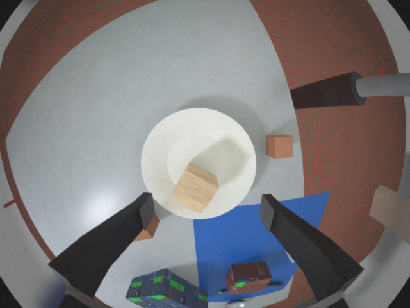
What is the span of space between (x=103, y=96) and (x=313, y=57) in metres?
1.466

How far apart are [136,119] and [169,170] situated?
10.6 centimetres

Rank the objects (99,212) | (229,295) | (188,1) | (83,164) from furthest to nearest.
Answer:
(229,295), (99,212), (83,164), (188,1)

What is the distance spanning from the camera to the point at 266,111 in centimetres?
23.3

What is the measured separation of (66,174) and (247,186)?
41.3cm

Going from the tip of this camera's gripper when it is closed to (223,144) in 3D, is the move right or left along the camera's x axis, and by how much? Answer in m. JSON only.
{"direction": "right", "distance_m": 0.028}

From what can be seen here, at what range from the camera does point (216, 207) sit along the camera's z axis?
0.249 m

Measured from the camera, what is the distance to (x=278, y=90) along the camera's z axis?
225mm

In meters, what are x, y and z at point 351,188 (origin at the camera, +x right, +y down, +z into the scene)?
(1.733, 0.413, 1.107)

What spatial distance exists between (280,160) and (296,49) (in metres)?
1.196

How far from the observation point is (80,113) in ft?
0.737

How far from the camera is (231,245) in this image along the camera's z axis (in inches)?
11.46

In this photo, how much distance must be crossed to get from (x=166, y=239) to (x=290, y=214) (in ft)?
0.926

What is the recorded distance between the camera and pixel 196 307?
25.3 cm

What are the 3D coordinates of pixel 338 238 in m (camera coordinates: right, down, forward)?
(1.992, 1.260, 1.288)

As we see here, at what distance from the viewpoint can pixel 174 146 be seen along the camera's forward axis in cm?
23.9

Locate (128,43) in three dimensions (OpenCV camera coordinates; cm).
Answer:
(-14.7, -21.1, 20.0)

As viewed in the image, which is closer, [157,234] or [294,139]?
[294,139]

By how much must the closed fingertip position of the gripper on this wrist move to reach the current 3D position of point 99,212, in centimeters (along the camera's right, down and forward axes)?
(-25.0, 9.0, 13.7)

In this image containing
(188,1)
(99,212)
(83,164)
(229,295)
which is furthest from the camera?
(229,295)

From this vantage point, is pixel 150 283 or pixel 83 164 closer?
pixel 83 164

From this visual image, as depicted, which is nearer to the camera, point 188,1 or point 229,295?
point 188,1

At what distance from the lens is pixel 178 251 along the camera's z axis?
11.53 inches

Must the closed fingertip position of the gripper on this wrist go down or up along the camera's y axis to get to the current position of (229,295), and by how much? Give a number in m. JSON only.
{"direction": "down", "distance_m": 0.461}

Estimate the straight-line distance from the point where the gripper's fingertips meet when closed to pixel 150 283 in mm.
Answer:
359

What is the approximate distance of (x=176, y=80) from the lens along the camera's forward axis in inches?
8.68

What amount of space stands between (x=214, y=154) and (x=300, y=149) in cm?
16.9
